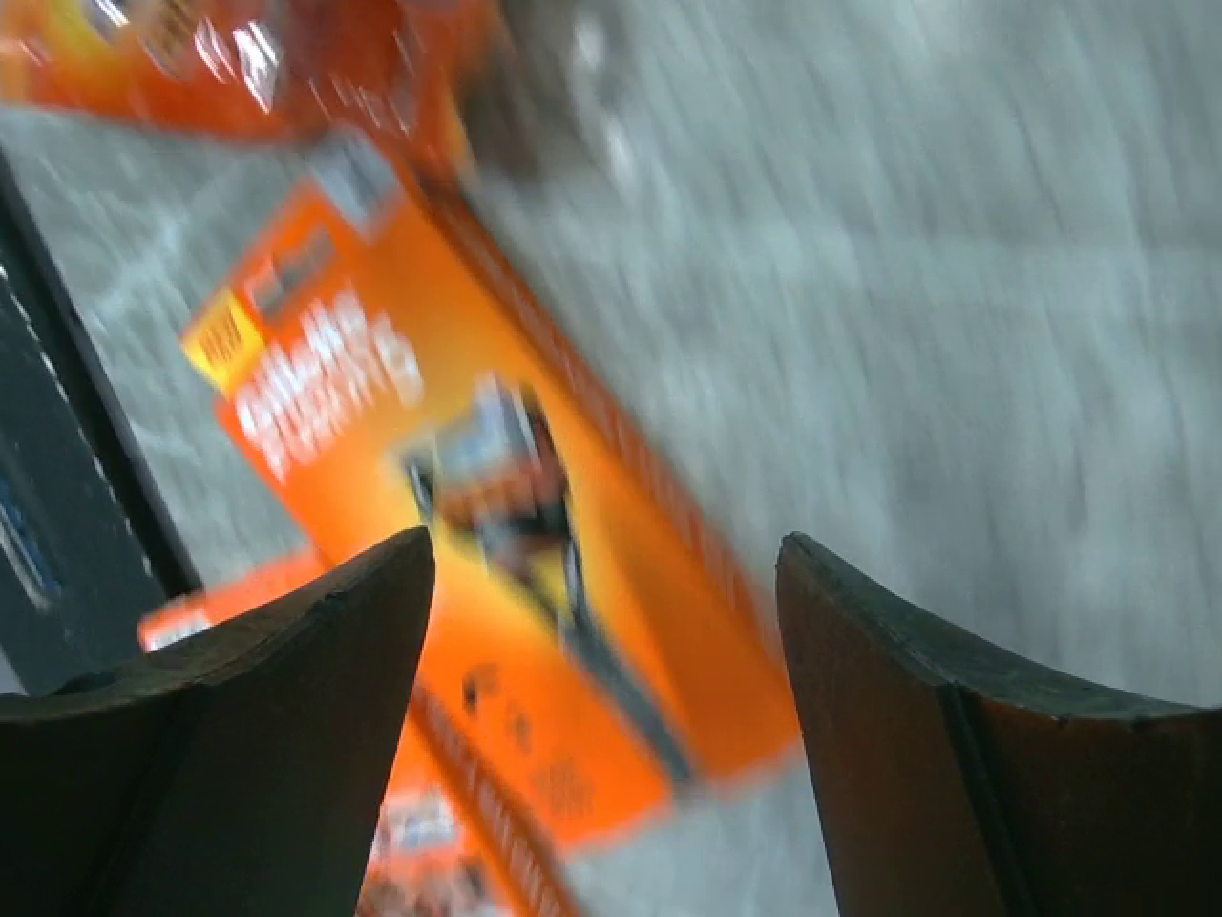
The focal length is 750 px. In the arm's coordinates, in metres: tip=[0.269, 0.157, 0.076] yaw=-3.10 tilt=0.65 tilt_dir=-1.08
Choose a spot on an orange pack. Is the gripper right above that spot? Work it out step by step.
Orange pack: at (401, 386)
Spot straight below the gripper: (682, 454)
Offset right in the image ≈ -0.073 m
Offset up in the image ≈ 0.020 m
Image right, in the arm's axes = (cos(yaw), sin(yaw)) = (cos(-3.10), sin(-3.10)) = (-0.999, -0.042)
Image up, in the arm's axes = (-sin(yaw), cos(yaw)) = (0.042, -0.999)
Move = offset right · image right + offset up · image up = -0.073 · (-0.999, -0.042) + 0.020 · (0.042, -0.999) = (0.074, -0.017) m
Goal = tip + move = (0.269, 0.157) + (0.074, -0.017) = (0.343, 0.140) m
Length of the move = √(0.074² + (-0.017)²) = 0.076 m
Lined up (within 0.02 m)? 0.076 ≥ 0.02, so no
